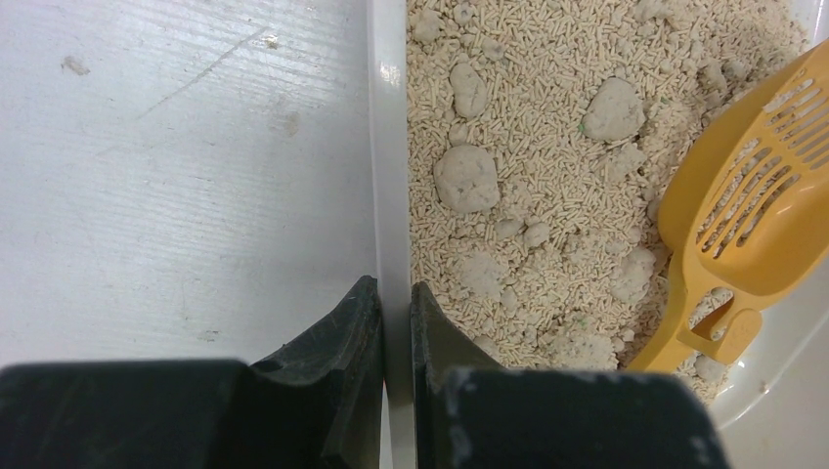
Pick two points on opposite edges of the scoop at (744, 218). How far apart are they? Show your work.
Actual span ≈ 13.4 cm
Edge pixels: (718, 361), (772, 75)
Span in the image = √((772 − 718)² + (361 − 75)²) = 291 px
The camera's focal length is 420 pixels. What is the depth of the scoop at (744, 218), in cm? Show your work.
Distance = focal length × actual span ÷ span in the image = 420 × 13.4 ÷ 291 = 19.3 cm
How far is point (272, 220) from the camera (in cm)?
18.7
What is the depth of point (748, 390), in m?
0.278
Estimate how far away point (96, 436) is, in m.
0.031
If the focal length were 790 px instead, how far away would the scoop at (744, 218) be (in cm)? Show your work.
Distance = focal length × actual span ÷ span in the image = 790 × 13.4 ÷ 291 = 36.4 cm
